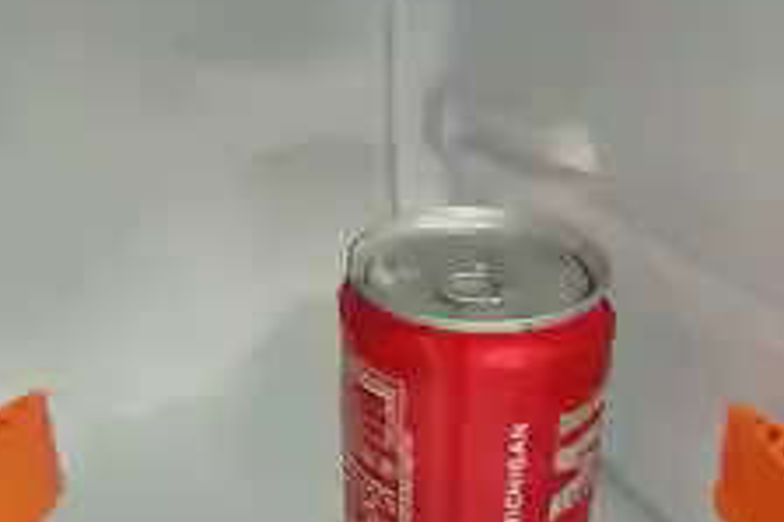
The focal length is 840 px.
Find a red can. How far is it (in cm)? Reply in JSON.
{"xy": [477, 313], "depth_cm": 15.7}
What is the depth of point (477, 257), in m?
0.177
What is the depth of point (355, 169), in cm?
32.4
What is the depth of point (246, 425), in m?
0.304
